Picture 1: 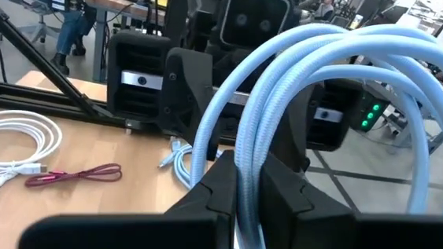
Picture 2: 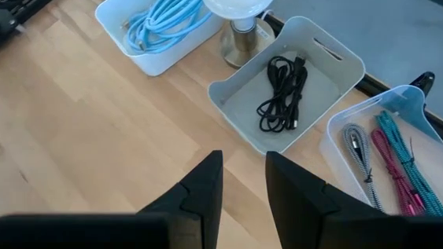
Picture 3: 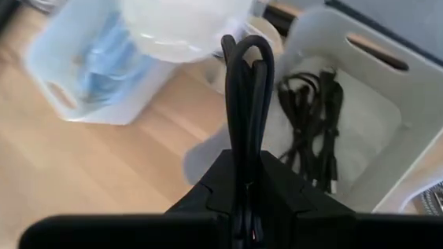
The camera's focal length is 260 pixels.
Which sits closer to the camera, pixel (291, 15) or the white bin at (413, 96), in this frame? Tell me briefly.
The white bin at (413, 96) sits closer.
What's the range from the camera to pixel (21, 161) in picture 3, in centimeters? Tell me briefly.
Depth: 38.8 cm.
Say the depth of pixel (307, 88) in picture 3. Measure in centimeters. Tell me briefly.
27.2 cm.
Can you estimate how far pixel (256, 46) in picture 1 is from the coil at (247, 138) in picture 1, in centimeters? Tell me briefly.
About 12.7 cm apart.
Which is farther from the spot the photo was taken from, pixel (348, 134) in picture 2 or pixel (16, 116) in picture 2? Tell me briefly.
Pixel (16, 116) in picture 2 is more distant.
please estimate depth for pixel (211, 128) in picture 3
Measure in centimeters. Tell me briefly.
31.1 cm.
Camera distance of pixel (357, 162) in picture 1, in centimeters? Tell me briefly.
258.0 cm.
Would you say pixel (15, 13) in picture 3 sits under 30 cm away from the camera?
no
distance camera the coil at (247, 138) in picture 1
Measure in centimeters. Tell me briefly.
I'd estimate 9.2 cm.
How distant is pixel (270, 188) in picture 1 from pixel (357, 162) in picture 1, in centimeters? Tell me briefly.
Close to 287.0 cm.
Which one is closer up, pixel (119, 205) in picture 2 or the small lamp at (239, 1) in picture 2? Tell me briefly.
I'd say the small lamp at (239, 1) in picture 2.
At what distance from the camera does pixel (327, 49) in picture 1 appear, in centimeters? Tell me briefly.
Approximately 9.3 cm.
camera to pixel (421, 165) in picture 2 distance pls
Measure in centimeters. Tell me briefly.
The camera is 36.8 cm from pixel (421, 165) in picture 2.
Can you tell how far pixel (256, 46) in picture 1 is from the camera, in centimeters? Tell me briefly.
Its depth is about 19.8 cm.
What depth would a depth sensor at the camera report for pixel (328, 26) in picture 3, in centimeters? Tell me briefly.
About 22.5 cm from the camera.
